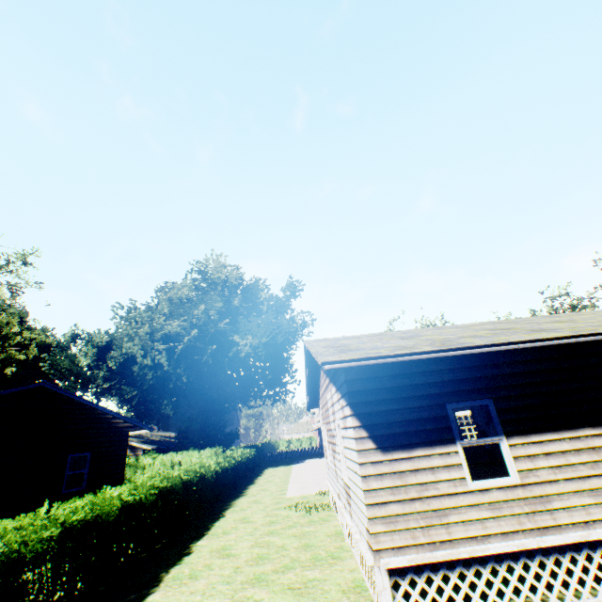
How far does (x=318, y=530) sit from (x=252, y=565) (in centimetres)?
328

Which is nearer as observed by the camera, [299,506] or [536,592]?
[536,592]

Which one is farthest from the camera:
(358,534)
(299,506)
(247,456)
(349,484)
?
(247,456)

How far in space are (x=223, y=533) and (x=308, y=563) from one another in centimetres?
530

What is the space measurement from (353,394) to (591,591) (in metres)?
5.63

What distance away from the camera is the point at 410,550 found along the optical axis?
5.52 m

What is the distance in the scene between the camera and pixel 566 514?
5746mm

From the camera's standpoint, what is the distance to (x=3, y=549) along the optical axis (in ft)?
17.7

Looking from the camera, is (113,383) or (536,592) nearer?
(536,592)

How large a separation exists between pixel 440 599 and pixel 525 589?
1539 mm

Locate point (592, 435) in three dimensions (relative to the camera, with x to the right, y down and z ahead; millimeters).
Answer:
(6102, 2809, 6309)

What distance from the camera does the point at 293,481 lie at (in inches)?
910

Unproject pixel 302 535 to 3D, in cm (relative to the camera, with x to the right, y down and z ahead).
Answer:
(5, 831, 1066)

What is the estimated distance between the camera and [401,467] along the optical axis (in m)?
6.06

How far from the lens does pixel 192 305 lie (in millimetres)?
37688

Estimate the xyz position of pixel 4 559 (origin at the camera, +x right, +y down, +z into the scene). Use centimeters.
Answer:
(-538, 468, 546)

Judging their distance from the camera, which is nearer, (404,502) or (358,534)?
(404,502)

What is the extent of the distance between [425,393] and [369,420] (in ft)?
4.63

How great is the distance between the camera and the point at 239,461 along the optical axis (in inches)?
1043

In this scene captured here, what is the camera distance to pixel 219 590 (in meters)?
7.43

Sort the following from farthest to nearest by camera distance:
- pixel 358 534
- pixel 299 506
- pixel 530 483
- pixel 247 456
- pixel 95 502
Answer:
pixel 247 456 > pixel 299 506 > pixel 95 502 > pixel 358 534 > pixel 530 483

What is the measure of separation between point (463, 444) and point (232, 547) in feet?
29.0

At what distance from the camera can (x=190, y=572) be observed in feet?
28.5
